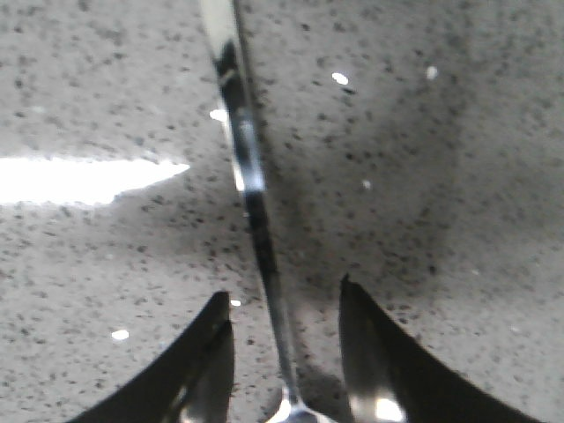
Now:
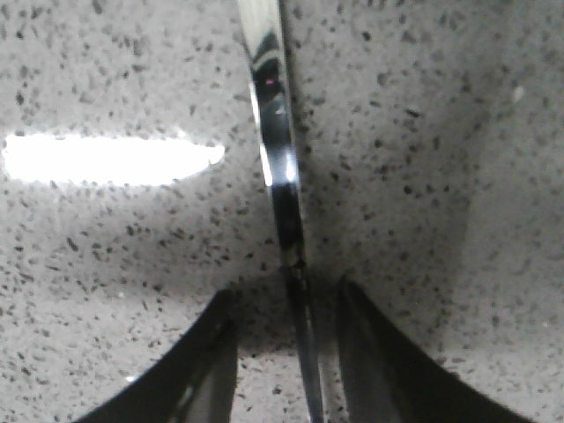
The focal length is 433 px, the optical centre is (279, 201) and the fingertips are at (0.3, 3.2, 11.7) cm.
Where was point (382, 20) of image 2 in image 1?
[317, 14]
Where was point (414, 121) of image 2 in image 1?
[349, 97]
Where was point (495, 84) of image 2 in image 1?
[412, 65]
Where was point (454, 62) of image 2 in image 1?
[377, 47]
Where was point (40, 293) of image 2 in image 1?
[38, 256]
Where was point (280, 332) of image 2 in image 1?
[250, 287]
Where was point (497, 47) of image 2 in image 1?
[411, 34]
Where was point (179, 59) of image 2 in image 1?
[153, 48]
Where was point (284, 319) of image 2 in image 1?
[253, 275]
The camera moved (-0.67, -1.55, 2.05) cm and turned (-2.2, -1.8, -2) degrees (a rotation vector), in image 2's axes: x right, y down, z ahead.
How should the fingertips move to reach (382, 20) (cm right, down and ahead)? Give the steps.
Match in image 1: (317, 14)
Lens distortion: small
Corrected for the turn = (317, 14) rotated by (2.2, 1.8, 2) degrees = (338, -5)
Parallax in x = 338 − 382 = -44 px
Pixels from centre = 338 − 279 = 59 px
Depth = (focal length × move right − pixels from centre × move ahead) / parallax = (433 × (-0.67) − 59 × 2.05) / (-44) = (-290.11 − 120.95) / (-44) = -411.06 / (-44) = 9.3 cm
Right of the camera = (x − centre x) × depth / focal length = (382 − 279) × 9.3 / 433 = 2.2 cm
Down from the camera = (y − centre y) × depth / focal length = (20 − 201) × 9.3 / 433 = -3.9 cm
Offset = (right, down, depth) − fingertips = (2.2, -3.9, 9.3) − (0.3, 3.2, 11.7) = (1.9, -7.1, -2.4) cm
Would the fingertips close on that exact spot? no
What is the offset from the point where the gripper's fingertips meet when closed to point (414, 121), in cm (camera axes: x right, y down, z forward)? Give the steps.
Match in image 1: (349, 97)
Lens distortion: small
Corrected for the turn = (349, 97) rotated by (2.2, 1.8, 2) degrees = (368, 81)
Parallax in x = 368 − 414 = -46 px
Pixels from centre = 368 − 279 = 89 px
Depth = (focal length × move right − pixels from centre × move ahead) / parallax = (433 × (-0.67) − 89 × 2.05) / (-46) = (-290.11 − 182.45) / (-46) = -472.56 / (-46) = 10.3 cm
Right of the camera = (x − centre x) × depth / focal length = (414 − 279) × 10.3 / 433 = 3.2 cm
Down from the camera = (y − centre y) × depth / focal length = (121 − 201) × 10.3 / 433 = -1.9 cm
Offset = (right, down, depth) − fingertips = (3.2, -1.9, 10.3) − (0.3, 3.2, 11.7) = (2.9, -5.1, -1.4) cm
Would the fingertips close on that exact spot? no
